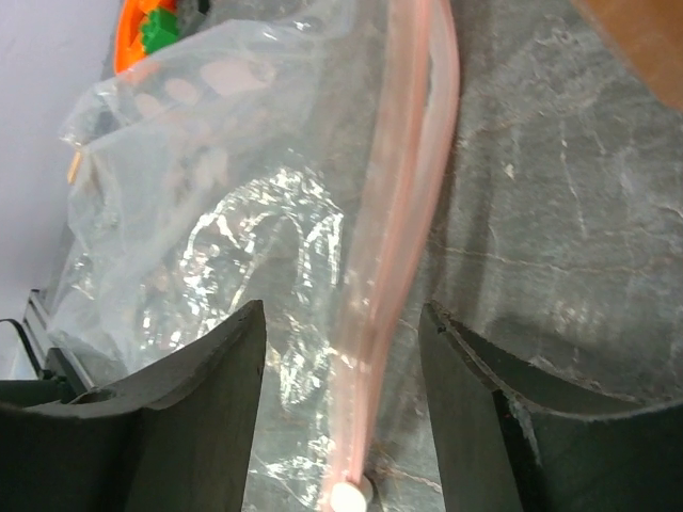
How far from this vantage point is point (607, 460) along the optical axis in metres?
0.05

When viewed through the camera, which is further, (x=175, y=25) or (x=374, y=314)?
(x=175, y=25)

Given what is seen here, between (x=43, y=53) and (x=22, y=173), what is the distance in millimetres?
169

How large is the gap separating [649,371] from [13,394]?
493 millimetres

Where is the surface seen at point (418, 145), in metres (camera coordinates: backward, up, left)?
(-0.196, 0.047, -0.033)

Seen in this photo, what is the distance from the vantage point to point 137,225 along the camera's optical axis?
12.31 inches

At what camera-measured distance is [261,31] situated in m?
0.29

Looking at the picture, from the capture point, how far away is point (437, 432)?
12.0 centimetres

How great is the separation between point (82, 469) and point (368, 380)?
14.9 centimetres

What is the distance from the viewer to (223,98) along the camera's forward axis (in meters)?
0.29

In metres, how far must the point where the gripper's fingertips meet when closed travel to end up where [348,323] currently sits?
0.06

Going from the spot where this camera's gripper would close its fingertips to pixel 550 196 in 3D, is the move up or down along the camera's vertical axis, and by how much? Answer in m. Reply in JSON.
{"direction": "up", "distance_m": 0.037}

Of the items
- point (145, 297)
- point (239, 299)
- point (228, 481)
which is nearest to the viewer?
point (228, 481)

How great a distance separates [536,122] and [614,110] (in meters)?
0.03

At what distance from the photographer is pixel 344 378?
0.20 metres

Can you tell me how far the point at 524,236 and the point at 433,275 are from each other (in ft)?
0.13

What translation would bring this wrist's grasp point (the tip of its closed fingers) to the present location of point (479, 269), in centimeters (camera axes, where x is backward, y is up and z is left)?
(-1.9, 1.2, -5.1)

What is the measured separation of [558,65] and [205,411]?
0.522 ft

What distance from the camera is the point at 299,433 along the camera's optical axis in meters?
0.21

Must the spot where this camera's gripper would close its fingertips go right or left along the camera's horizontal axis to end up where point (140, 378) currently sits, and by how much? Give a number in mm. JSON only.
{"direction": "left", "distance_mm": 38}

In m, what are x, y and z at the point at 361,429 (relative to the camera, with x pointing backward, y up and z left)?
(-0.190, -0.072, -0.008)

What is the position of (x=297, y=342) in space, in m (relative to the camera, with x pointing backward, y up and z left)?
(-0.221, -0.042, 0.021)

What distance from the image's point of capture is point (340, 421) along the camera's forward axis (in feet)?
0.64

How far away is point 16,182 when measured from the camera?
0.66 meters

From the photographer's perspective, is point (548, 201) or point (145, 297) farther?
point (145, 297)

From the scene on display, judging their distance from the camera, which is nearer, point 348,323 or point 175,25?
point 348,323

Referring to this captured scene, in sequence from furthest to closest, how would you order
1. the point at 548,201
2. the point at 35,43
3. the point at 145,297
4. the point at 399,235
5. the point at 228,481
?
the point at 35,43
the point at 145,297
the point at 399,235
the point at 548,201
the point at 228,481
